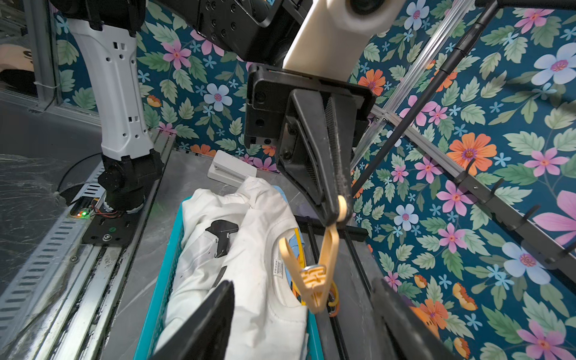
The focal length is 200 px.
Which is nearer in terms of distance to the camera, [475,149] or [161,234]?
[161,234]

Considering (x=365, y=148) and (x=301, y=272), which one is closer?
(x=301, y=272)

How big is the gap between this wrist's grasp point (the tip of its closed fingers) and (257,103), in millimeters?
107

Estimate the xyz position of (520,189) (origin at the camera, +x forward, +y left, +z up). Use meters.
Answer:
(0.461, -0.510, -0.030)

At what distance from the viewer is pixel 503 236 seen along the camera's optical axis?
0.471 m

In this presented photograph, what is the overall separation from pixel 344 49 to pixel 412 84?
0.805m

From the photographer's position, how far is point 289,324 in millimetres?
321

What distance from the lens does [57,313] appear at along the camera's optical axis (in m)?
0.306

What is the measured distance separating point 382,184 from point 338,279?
15.29 inches

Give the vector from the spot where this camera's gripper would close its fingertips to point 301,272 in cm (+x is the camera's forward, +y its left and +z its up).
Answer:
(1.6, -0.2, 0.1)

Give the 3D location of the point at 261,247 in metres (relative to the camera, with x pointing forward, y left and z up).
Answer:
(0.381, 0.067, -0.127)

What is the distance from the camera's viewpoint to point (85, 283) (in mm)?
344

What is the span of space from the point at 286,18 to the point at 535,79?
0.658 meters

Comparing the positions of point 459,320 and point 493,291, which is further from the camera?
point 459,320

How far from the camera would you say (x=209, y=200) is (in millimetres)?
408

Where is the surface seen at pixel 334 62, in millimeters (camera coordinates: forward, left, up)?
(140, -26, 73)

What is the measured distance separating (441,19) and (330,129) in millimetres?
869

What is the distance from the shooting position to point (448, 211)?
0.587m

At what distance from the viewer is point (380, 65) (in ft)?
2.415

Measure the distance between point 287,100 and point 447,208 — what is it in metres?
0.650

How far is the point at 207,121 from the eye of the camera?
0.708 meters

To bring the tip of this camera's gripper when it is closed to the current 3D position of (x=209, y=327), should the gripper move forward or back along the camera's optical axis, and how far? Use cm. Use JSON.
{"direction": "back", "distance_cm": 2.0}

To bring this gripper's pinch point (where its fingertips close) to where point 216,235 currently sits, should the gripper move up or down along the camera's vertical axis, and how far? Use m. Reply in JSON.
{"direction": "down", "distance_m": 0.053}

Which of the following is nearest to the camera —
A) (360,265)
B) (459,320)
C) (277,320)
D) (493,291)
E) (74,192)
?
(277,320)

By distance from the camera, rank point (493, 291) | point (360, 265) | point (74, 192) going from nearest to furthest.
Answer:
point (74, 192) → point (493, 291) → point (360, 265)

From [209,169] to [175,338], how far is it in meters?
0.625

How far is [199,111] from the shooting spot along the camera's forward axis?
685mm
